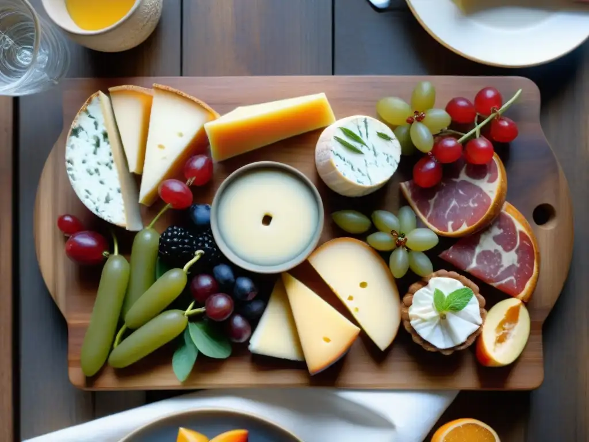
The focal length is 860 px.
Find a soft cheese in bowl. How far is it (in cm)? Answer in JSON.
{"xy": [266, 217], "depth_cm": 64.1}
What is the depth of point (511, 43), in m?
0.676
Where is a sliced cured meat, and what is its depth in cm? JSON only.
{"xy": [461, 197], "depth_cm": 65.3}
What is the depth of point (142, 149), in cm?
65.7
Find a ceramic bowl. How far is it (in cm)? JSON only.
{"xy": [251, 265], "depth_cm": 62.8}
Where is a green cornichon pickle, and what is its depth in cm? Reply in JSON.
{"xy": [104, 313], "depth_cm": 63.3}
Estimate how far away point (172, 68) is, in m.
0.682
